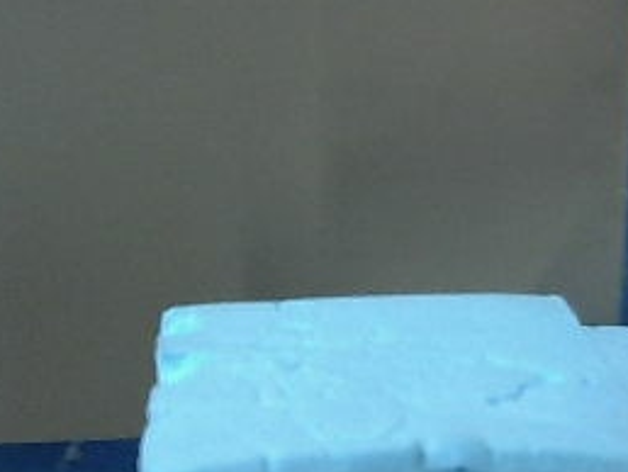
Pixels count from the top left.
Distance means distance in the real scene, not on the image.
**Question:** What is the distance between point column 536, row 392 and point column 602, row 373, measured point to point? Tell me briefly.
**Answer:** I get 1.2 cm.

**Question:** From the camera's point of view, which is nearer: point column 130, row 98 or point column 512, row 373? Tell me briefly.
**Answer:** Point column 512, row 373 is in front.

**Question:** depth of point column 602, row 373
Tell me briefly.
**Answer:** It's 14.5 cm away.

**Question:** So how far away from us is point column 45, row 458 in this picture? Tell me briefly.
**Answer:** 27.7 cm from the camera.

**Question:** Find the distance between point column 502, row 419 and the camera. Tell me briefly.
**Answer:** Its depth is about 13.1 cm.

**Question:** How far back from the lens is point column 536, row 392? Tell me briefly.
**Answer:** 13.8 cm from the camera.

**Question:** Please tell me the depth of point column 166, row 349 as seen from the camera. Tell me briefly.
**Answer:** 15.4 cm from the camera.

